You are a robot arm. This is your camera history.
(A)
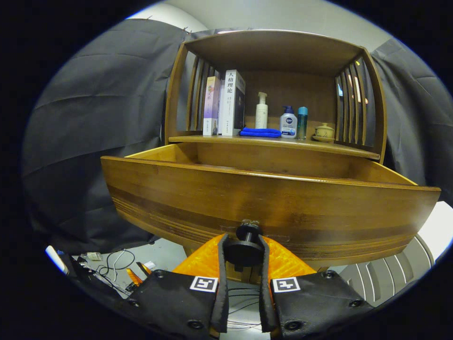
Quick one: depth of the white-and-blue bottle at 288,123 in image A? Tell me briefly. It's about 48.1 cm away.
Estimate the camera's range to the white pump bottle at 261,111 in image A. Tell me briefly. Maybe 50.4 cm.
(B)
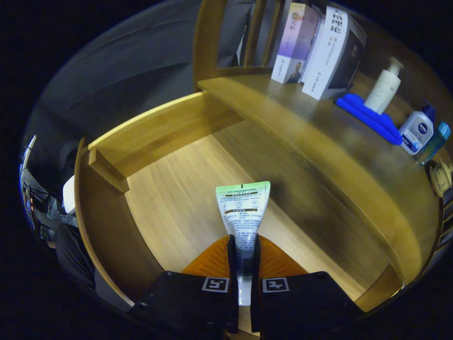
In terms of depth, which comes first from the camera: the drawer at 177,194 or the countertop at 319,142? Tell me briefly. The countertop is closer.
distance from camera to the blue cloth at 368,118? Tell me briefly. 15.0 cm, roughly.
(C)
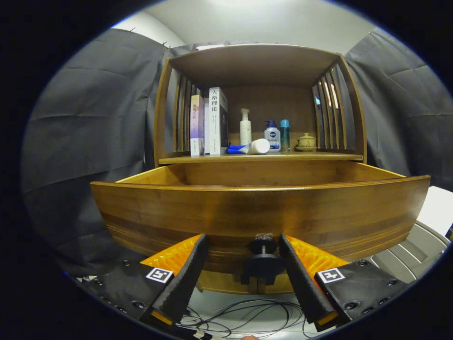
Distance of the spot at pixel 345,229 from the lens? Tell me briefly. It's 12.1 cm away.
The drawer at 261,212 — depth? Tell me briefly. I'd estimate 13.6 cm.
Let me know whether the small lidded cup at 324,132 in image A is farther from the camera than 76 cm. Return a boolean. false
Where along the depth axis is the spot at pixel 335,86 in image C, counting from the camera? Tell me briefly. Roughly 34.1 cm from the viewpoint.
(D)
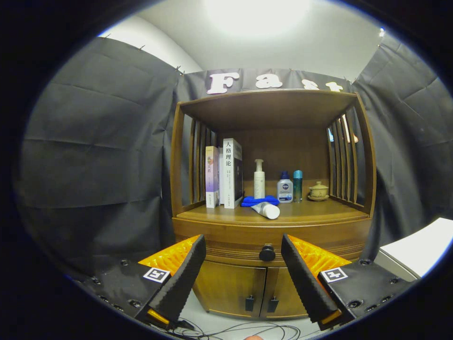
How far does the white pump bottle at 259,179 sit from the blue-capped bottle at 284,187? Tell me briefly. Straight line: 10.2 cm.
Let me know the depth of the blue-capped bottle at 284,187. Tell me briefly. Roughly 53.5 cm.
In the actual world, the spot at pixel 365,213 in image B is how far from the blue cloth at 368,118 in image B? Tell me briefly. I'd say 18.9 cm.
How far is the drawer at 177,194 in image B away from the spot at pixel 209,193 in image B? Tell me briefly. Somewhere around 4.8 cm.
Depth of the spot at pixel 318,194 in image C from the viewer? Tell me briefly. Depth: 12.2 cm.
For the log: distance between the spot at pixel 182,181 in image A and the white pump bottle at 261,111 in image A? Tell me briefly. Roughly 46.1 cm.
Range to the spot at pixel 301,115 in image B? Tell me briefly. It's 15.2 cm away.
